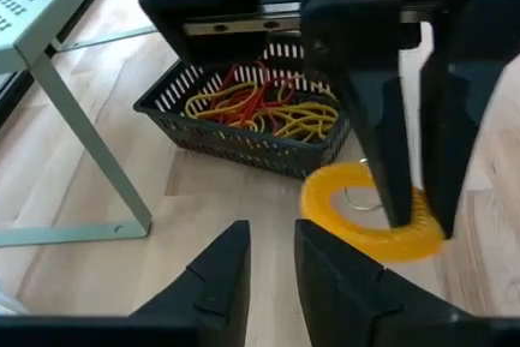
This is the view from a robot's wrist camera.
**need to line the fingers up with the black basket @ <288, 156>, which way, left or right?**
Pretty sure it's right.

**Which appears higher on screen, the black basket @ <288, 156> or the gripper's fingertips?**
The black basket @ <288, 156> is higher in the photo.

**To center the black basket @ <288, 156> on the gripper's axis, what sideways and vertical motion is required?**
Move 0.022 m to the right and 0.025 m down.

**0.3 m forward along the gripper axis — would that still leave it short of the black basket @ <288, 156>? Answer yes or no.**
No.

